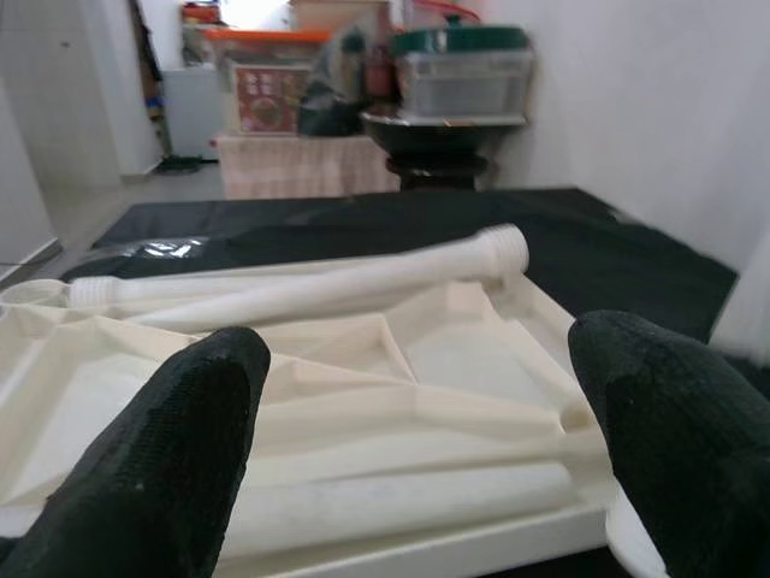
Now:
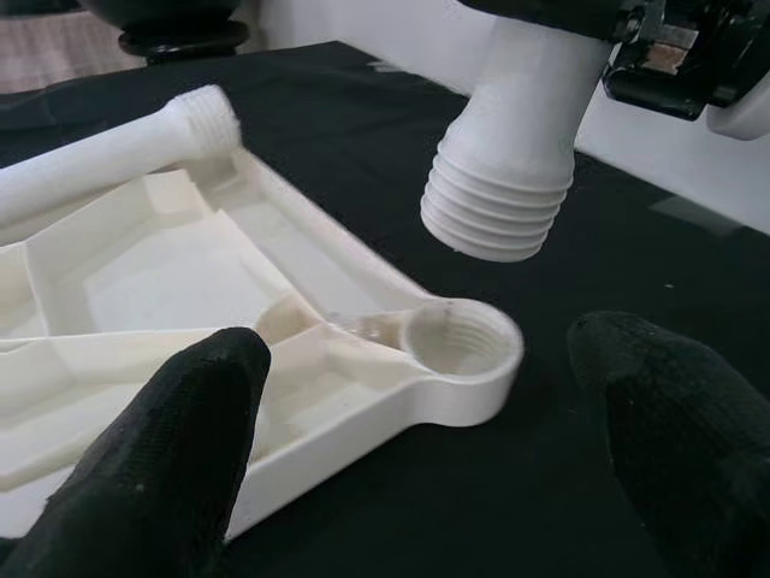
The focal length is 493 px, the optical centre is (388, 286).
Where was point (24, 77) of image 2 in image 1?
[308, 178]
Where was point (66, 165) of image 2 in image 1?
[409, 267]
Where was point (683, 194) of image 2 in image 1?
out of view
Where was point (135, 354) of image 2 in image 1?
[483, 419]
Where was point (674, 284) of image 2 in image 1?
out of view
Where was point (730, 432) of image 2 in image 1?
on the gripper
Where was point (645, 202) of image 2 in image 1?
out of view
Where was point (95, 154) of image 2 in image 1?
[429, 262]
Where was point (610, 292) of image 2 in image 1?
out of view
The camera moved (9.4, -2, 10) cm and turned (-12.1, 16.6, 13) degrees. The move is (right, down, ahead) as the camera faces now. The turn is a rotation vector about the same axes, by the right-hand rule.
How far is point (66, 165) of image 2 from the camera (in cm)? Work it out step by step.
Same point in image 1: (409, 267)
Lens distortion: small
Corrected for the turn = (409, 267) rotated by (12.1, -16.6, -13) degrees = (245, 170)
Parallax in x = 245 - 66 = 179 px
Pixels from centre = 245 - 388 = -143 px
Depth = (focal length * move right - pixels from centre * move ahead) / parallax = (493 * 9.4 - (-143) * 10) / 179 = (4634.2 - (-1430)) / 179 = 6064.2 / 179 = 33.9 cm
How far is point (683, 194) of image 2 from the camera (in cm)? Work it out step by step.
Same point in image 1: out of view, so can't triangulate
Estimated depth ~ 40.7 cm
